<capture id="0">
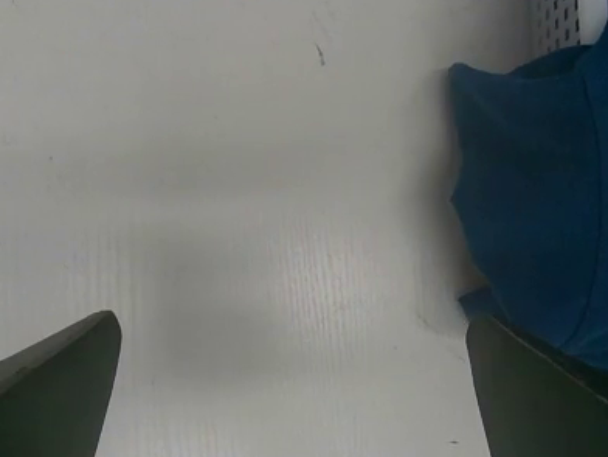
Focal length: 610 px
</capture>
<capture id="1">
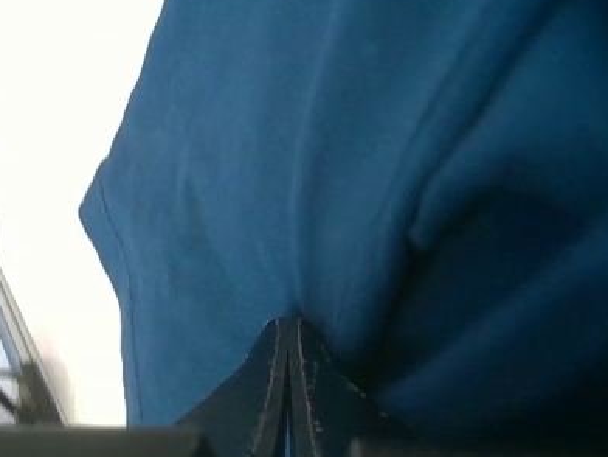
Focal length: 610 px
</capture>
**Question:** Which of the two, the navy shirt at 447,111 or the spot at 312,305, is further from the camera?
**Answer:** The spot at 312,305

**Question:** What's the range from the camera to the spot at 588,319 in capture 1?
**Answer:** Roughly 9.3 cm

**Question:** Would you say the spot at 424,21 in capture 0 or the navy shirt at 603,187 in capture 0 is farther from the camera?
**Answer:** The spot at 424,21 in capture 0

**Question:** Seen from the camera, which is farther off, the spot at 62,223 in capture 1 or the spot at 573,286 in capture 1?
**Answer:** The spot at 62,223 in capture 1

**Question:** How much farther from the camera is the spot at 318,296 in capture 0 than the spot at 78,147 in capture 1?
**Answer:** 4.9 cm

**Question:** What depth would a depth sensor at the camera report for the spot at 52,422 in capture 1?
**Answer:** Roughly 37.7 cm

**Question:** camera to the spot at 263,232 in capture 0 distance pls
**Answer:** Roughly 34.9 cm

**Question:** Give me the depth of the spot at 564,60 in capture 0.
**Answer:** Roughly 28.6 cm

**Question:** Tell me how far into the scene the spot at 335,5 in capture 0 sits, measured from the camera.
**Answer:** Roughly 36.5 cm

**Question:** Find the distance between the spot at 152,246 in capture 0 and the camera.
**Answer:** Roughly 33.8 cm

